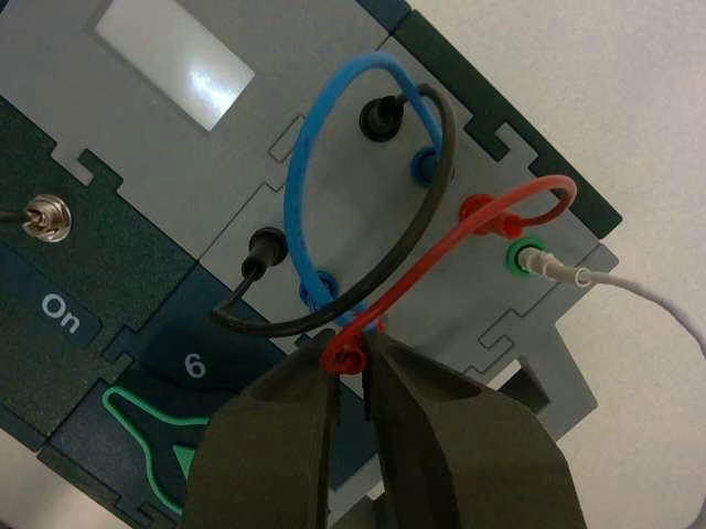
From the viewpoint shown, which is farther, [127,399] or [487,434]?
[127,399]

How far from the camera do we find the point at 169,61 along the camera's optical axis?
150 millimetres

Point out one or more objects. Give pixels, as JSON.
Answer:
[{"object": "red wire", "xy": [444, 244]}, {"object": "blue wire", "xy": [300, 186]}, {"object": "black wire", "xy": [410, 237]}]

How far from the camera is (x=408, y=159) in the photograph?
15.8cm

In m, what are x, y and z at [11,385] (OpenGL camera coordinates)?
(-0.135, -0.048, -0.176)

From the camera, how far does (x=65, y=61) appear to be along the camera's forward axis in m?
0.149

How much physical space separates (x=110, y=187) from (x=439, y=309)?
12.4cm

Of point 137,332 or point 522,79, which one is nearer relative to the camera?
point 137,332

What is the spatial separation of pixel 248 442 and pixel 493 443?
38mm

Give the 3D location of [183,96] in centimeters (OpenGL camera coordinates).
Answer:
(-5.7, 5.6, -15.3)

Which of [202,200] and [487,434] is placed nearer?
[487,434]

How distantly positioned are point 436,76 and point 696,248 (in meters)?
0.196

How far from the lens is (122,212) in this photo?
0.161 metres

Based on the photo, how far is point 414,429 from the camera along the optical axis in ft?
0.282

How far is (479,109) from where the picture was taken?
155 millimetres

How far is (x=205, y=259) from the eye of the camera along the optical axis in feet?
0.541

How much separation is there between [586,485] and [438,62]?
27.2 cm

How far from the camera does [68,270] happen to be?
0.542ft
